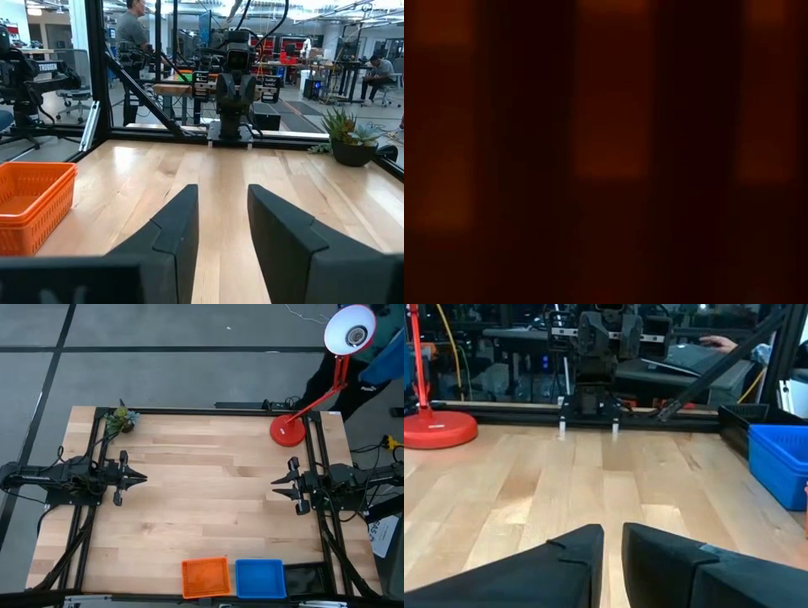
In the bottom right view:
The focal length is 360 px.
**Question:** Looking at this photo, what's the depth of the surface at (706, 394) in centimeters? A rough figure will do. Use a full sentence.
**Answer:** The camera is separated from the surface at (706, 394) by 87 centimeters.

**Question:** distance camera the surface at (634, 310)
Report lengths in centimeters. A rough figure will do. Use a full sentence.
**Answer:** As far as I can tell, the surface at (634, 310) is 62 centimeters from the camera.

**Question:** Give the 3D distance separating the surface at (581, 468) and the surface at (759, 447). Report lengths in centimeters. A rough figure will do. Use a full sentence.
**Answer:** The straight-line distance between the surface at (581, 468) and the surface at (759, 447) is 27 centimeters.

**Question:** How much more distant than the surface at (776, 542) is the surface at (711, 433) in centimeters? A rough figure will do. Use a full sentence.
**Answer:** The front-to-back separation from the surface at (776, 542) back to the surface at (711, 433) is 35 centimeters.

**Question:** What is the distance between the camera and the surface at (581, 468) in centimeters? A rough figure will do. Use a full sentence.
**Answer:** From the lens, the surface at (581, 468) is about 57 centimeters away.

